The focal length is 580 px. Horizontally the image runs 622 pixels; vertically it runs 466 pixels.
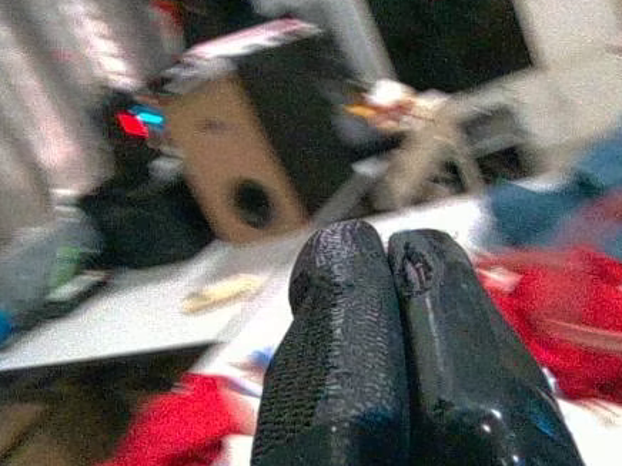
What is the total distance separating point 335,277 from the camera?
7.5cm

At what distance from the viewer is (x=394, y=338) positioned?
0.07 metres

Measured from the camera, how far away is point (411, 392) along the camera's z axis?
0.207 feet

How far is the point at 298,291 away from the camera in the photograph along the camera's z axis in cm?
8.4

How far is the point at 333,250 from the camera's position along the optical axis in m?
0.08

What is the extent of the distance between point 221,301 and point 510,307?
534 mm

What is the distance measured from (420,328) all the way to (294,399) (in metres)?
0.02

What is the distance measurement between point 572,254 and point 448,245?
0.43 m

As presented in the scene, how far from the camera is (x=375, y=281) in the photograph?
75 mm

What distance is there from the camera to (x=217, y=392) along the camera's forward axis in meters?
0.61

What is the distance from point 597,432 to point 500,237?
0.34 metres

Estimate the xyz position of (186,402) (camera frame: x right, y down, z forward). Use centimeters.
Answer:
(-12.8, 17.5, 61.5)

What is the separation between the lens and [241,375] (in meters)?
0.64

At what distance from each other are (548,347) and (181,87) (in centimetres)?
77.1

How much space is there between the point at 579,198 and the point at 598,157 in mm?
46

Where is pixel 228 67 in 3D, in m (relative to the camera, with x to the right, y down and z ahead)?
(-0.132, -0.268, 0.934)

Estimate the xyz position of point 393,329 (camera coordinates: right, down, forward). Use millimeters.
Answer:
(10, 11, 67)

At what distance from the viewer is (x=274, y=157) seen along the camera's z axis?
988mm
